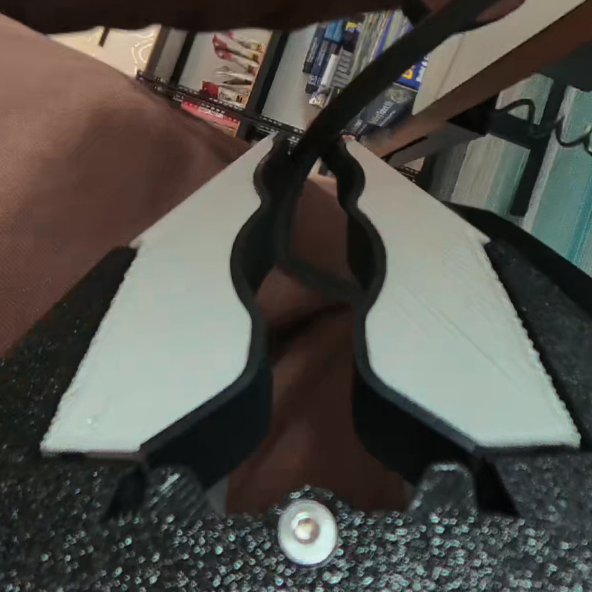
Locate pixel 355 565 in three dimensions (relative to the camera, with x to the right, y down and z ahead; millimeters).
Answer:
(6, 24, 55)

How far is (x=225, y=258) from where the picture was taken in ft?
0.304

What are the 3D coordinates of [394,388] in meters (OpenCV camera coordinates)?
(0.013, 0.011, 0.073)

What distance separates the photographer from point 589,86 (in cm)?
45.1

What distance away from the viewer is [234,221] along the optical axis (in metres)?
0.101

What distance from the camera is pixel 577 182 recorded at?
4.925 ft

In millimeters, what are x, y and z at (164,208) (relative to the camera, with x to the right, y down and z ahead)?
(-65, -46, 259)

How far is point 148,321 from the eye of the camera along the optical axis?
0.271 ft

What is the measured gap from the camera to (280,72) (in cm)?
341.7

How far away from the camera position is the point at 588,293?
1.064 feet

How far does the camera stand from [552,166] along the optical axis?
166.8 centimetres

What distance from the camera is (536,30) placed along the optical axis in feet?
1.008
